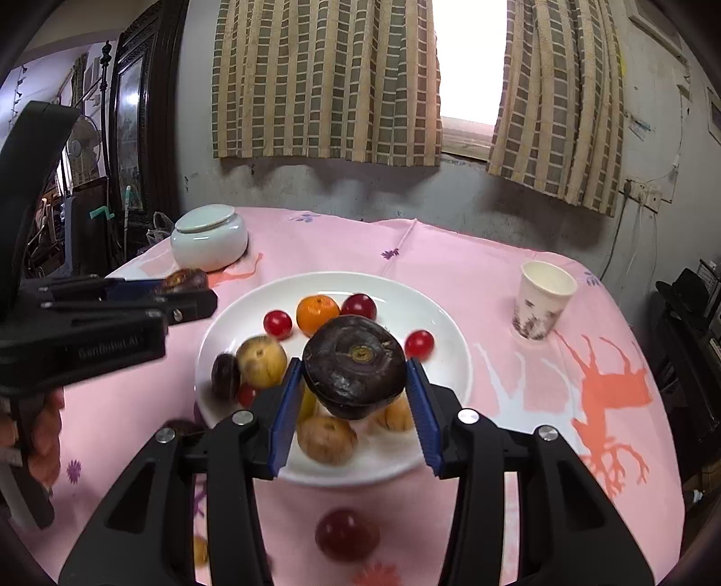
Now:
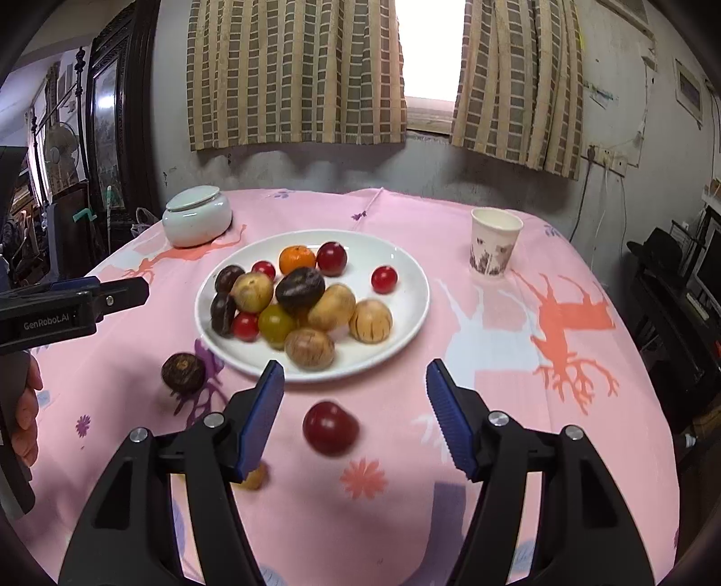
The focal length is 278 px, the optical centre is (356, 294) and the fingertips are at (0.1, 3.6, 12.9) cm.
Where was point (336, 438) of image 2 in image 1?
[352, 548]
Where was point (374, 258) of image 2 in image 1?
[408, 315]
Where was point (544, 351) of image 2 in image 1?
[583, 437]
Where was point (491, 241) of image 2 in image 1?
[542, 305]
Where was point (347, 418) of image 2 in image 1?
[366, 530]
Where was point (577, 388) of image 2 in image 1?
[610, 478]
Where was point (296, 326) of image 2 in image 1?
[312, 411]
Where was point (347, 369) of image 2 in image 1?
[371, 476]
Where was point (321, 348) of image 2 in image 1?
[341, 446]
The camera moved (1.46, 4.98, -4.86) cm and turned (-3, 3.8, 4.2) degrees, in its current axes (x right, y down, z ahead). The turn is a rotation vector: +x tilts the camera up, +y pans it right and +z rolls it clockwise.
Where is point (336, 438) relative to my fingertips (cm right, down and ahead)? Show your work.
Same point in image 1: (352, 548)
Lens distortion: too large to triangulate
Estimated depth ≈ 16.5 cm
Right of the camera ≈ -1.3 cm
Down from the camera ≈ 9.4 cm
From the fingertips = (right, down, depth) − fingertips = (-1.3, 9.4, 16.5) − (0.1, 3.6, 12.9) = (-1.4, 5.8, 3.6) cm
Between the fingers? no
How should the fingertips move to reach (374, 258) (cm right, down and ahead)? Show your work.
Same point in image 1: (408, 315)
Lens distortion: small
Corrected for the turn = (408, 315) rotated by (3, -3.8, -4.2) degrees = (390, 297)
Shift in y = 297 − 258 = 39 px
Pixels from centre = 297 − 294 = 3 px
Depth = (focal length × move down − pixels from centre × move ahead) / shift = (278 × 4.98 − 3 × (-4.86)) / 39 = (1384.44 − (-14.58)) / 39 = 1399.02 / 39 = 35.9 cm
Right of the camera = (x − centre x) × depth / focal length = (374 − 356) × 35.9 / 278 = 2.3 cm
Down from the camera = (y − centre y) × depth / focal length = (258 − 294) × 35.9 / 278 = -4.6 cm
From the fingertips = (right, down, depth) − fingertips = (2.3, -4.6, 35.9) − (0.1, 3.6, 12.9) = (2.2, -8.2, 23.0) cm
Between the fingers? no
